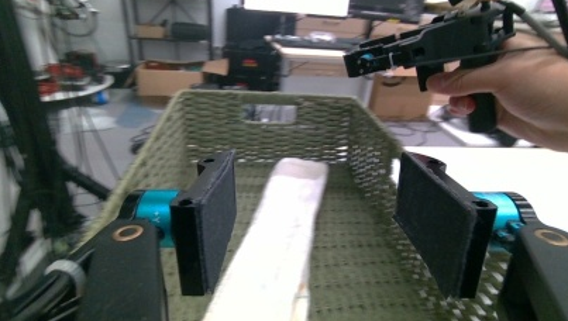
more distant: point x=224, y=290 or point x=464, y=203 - point x=224, y=290
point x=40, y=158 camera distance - 1083 mm
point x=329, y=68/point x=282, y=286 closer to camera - point x=282, y=286
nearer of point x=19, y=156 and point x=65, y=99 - point x=19, y=156
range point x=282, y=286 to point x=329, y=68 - 2084 mm
